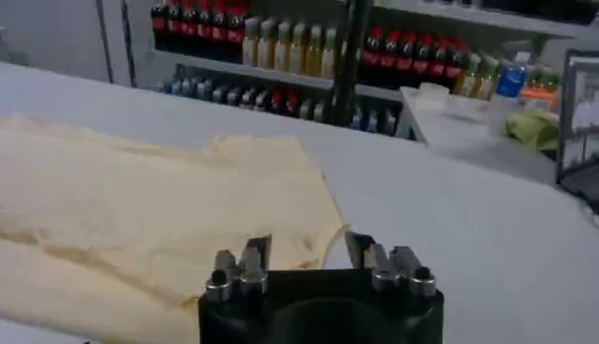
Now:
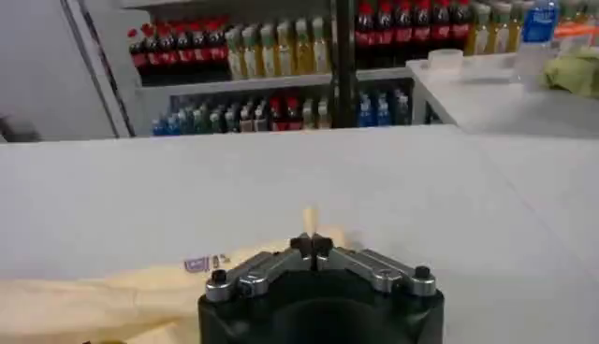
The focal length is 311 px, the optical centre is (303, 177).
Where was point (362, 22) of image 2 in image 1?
[370, 43]
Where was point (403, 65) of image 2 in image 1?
[397, 89]
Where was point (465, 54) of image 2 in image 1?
[450, 92]
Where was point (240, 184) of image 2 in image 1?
[244, 148]
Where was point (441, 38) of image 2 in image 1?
[434, 74]
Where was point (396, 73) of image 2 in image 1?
[389, 94]
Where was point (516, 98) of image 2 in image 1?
[481, 137]
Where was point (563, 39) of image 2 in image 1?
[529, 100]
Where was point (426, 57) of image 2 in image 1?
[417, 87]
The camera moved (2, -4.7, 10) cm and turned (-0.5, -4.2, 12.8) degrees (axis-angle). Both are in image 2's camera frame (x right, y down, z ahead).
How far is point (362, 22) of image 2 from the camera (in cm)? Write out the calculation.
Same point in image 1: (370, 43)
Lens distortion: small
Without the rotation = (370, 43) rotated by (0.5, 4.2, -12.8) degrees = (362, 23)
Disparity in y = 23 − 22 = 1 px, too small to triangulate
Depth ≈ 118.9 cm
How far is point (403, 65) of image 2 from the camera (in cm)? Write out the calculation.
Same point in image 1: (397, 89)
Lens distortion: small
Without the rotation = (397, 89) rotated by (0.5, 4.2, -12.8) degrees = (400, 62)
Disparity in x = 400 − 403 = -3 px, too small to triangulate
Depth ≈ 125.4 cm
